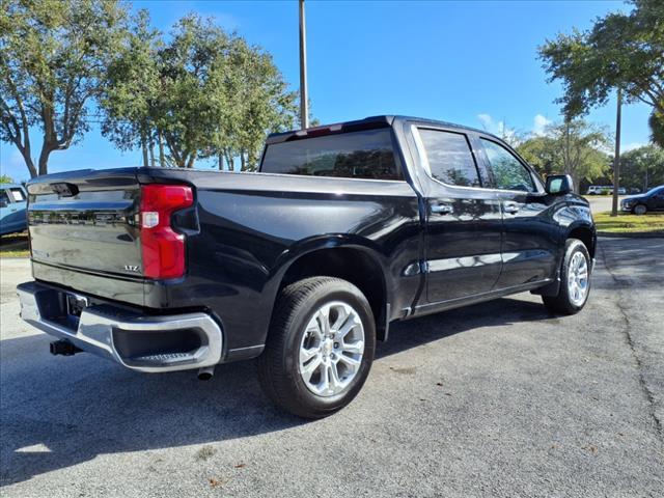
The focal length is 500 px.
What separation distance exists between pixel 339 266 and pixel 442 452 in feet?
4.44

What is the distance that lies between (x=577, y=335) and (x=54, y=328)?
4.30 meters

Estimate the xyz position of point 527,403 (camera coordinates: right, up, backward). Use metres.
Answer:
(1.24, -0.98, -3.20)

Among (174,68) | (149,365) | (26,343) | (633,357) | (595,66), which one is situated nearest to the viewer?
(149,365)

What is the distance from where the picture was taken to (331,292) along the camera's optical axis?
2975 mm

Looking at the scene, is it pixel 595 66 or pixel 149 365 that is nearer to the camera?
pixel 149 365

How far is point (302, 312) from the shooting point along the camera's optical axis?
284 centimetres

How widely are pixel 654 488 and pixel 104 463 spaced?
268cm

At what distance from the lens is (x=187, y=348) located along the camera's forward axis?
2525 millimetres

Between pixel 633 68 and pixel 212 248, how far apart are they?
587 inches

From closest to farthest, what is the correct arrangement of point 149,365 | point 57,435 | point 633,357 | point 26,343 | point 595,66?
point 149,365
point 57,435
point 633,357
point 26,343
point 595,66

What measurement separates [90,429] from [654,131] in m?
24.9

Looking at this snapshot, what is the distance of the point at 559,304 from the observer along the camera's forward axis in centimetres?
533

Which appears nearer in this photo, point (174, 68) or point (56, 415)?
point (56, 415)

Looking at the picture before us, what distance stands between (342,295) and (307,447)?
880 mm

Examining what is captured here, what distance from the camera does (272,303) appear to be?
2766 millimetres

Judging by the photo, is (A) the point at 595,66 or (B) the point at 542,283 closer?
(B) the point at 542,283

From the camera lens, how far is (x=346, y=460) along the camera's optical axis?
2582mm

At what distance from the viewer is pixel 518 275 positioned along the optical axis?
4.59 metres

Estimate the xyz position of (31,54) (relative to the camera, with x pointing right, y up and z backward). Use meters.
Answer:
(-8.94, 5.79, -14.98)

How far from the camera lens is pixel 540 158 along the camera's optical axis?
168ft

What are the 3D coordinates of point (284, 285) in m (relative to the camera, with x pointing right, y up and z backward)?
(-0.29, -0.22, -3.04)

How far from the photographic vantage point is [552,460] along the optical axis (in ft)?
8.30
